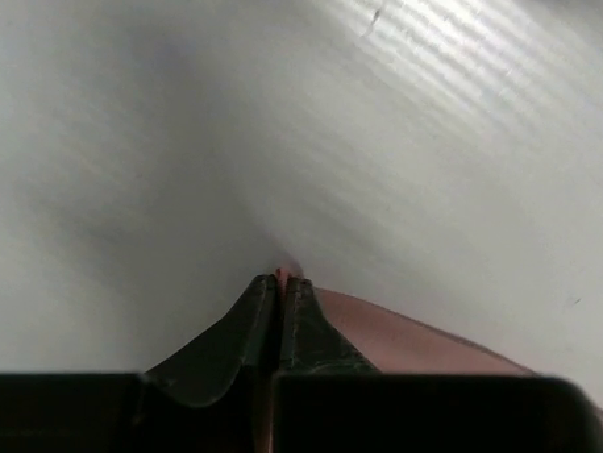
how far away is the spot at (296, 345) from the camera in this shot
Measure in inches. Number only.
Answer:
3.7
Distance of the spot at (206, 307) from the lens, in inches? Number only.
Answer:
6.2
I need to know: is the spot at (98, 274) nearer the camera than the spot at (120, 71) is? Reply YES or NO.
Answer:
NO.
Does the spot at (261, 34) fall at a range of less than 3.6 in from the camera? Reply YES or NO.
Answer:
NO.
